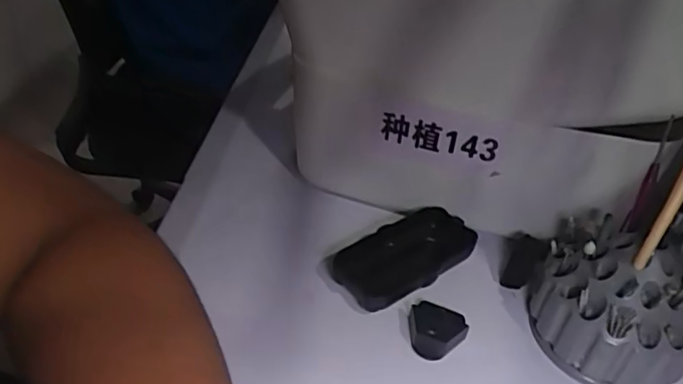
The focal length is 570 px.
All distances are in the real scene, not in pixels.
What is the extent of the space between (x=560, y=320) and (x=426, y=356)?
87mm

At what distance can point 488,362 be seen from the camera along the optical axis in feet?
1.21

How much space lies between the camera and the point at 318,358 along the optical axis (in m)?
0.36

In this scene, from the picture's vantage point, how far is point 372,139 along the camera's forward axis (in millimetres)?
435

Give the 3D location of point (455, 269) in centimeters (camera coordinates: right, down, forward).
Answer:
(8.6, 5.8, 43.0)

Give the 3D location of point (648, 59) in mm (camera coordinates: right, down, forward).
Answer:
(193, -83, 358)

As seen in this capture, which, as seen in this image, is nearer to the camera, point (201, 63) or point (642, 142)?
point (642, 142)

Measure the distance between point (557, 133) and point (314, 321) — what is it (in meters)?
0.21

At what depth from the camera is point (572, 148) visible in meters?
0.39

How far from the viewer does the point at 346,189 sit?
1.581ft

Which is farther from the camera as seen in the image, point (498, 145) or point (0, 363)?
point (0, 363)

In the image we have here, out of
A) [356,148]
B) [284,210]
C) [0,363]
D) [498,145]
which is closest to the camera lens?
[498,145]

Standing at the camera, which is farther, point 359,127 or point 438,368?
point 359,127

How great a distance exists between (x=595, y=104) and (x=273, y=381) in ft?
0.88

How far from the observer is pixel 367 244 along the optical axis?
0.41m

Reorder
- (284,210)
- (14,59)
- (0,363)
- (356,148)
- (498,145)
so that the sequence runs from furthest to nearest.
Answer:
(14,59)
(0,363)
(284,210)
(356,148)
(498,145)

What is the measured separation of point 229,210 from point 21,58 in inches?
42.40

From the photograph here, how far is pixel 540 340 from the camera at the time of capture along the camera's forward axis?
0.38 meters

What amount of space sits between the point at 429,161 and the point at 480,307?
114 mm

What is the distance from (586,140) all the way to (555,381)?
161 mm

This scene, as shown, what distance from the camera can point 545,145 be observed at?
0.40 metres

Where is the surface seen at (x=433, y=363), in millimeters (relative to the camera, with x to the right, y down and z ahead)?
(58, 109, 363)

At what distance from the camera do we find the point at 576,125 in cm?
38.1
